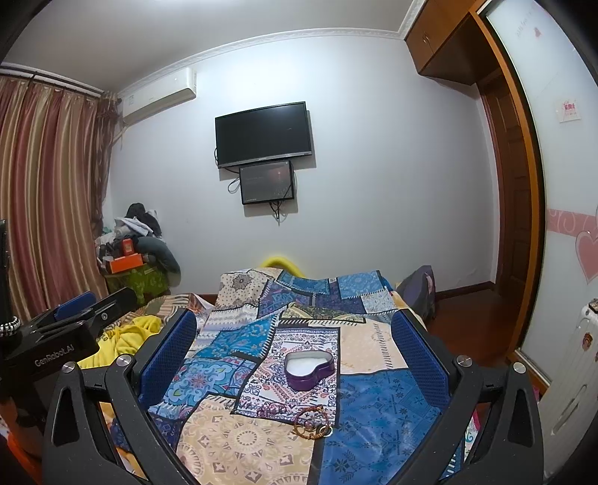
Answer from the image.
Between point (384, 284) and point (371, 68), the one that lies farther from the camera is point (371, 68).
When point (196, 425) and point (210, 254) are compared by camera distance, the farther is point (210, 254).
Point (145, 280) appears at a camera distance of 1.56 m.
